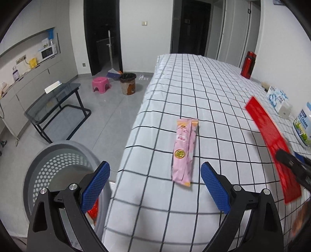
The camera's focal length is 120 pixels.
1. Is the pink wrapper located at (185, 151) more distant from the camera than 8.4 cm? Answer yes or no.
Yes
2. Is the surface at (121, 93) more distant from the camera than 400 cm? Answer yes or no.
No
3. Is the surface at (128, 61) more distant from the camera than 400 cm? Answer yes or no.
No
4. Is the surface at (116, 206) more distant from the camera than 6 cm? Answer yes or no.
Yes
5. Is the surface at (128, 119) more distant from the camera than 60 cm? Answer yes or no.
Yes
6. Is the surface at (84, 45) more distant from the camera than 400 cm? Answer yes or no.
No
